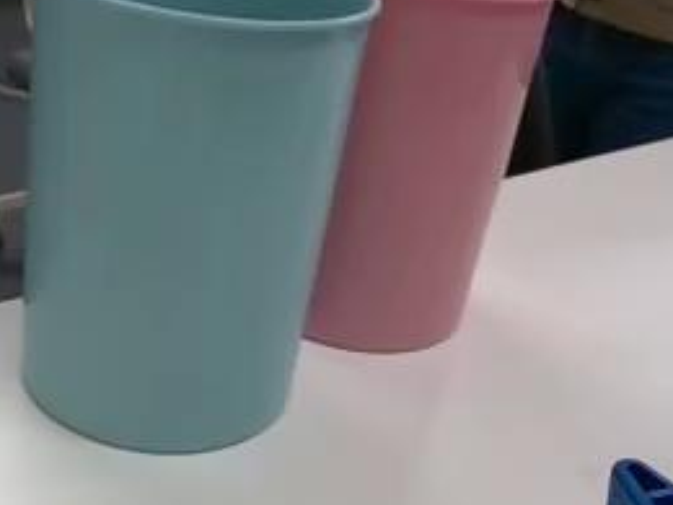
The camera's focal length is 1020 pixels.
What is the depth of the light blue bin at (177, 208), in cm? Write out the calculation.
Physical size ≈ 13.3 cm
Edge pixels: (30, 192), (330, 198)
Apparent size = sqrt((330 - 30)^2 + (198 - 192)^2) = 300 px
Distance = focal length * physical size / apparent size = 1020 * 13.3 / 300 = 45.2 cm
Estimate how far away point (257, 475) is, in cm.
47.1
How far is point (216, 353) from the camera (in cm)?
45.3
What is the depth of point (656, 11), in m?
1.371
